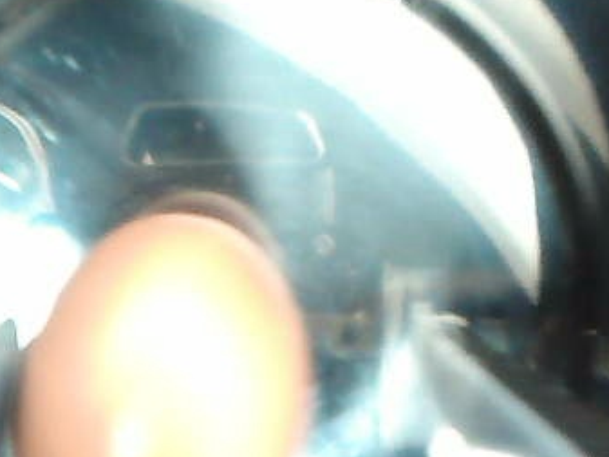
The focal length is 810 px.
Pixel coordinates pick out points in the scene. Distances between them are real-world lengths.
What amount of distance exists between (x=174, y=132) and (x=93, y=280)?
2.09 inches

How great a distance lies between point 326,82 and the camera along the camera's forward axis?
0.154 m

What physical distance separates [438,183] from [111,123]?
0.064m

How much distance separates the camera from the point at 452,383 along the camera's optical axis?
0.116m

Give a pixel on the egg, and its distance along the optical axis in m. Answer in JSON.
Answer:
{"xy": [163, 405], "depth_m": 0.098}

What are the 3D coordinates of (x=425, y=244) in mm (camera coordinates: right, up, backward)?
(23, -3, -161)

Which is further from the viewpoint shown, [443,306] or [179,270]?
[443,306]

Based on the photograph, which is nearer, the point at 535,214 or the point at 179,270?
the point at 179,270

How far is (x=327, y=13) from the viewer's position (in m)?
0.151

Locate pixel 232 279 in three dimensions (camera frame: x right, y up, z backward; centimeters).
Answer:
(-1.0, -0.7, -10.8)

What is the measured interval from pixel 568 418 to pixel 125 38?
0.099 m

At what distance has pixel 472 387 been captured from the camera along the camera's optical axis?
0.110 m

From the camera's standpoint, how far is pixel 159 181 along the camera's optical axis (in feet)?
0.505

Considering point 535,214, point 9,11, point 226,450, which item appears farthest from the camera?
point 535,214

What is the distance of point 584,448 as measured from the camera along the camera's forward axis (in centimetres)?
9.4

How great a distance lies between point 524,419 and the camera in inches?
3.93

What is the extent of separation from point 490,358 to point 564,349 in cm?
5.2

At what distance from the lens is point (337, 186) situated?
158 millimetres
